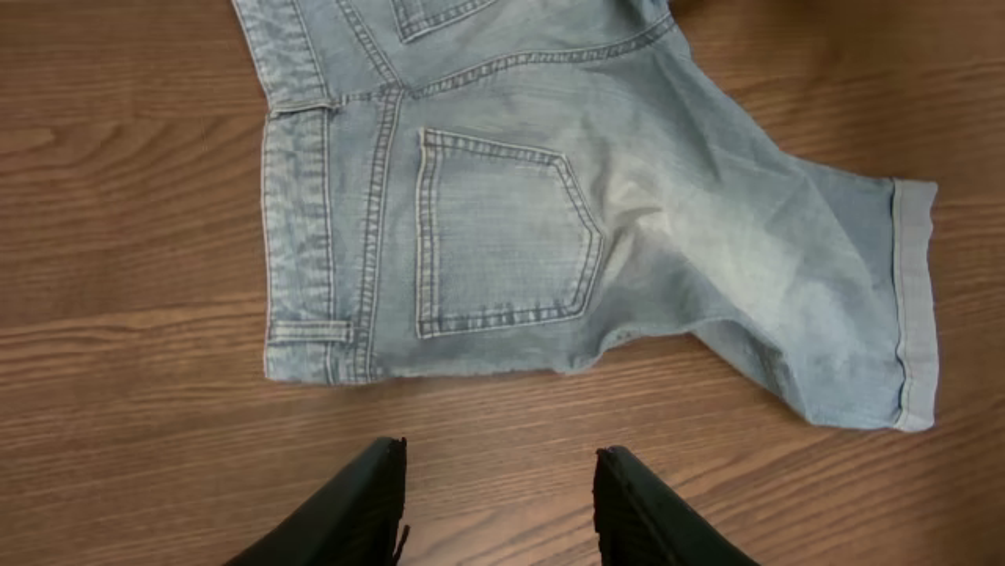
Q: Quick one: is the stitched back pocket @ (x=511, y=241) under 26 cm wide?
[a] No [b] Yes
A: b
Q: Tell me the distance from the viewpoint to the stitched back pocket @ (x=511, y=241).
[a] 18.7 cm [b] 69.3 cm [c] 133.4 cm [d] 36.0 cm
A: d
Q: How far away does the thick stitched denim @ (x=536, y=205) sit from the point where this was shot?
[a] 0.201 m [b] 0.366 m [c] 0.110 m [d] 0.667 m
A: b
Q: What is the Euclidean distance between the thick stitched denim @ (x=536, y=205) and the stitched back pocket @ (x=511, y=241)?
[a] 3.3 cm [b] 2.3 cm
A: a
